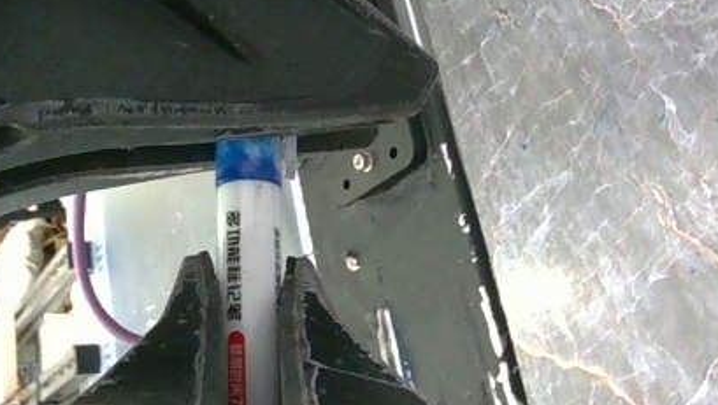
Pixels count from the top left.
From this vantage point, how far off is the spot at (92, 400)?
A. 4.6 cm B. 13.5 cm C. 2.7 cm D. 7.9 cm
D
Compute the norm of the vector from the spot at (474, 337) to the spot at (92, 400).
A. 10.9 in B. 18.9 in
A
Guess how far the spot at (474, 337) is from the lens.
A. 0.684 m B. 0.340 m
B
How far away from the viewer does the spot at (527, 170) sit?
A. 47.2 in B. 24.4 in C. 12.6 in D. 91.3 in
C
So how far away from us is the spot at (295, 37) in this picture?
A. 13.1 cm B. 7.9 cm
A
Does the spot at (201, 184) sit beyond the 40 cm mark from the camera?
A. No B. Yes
B
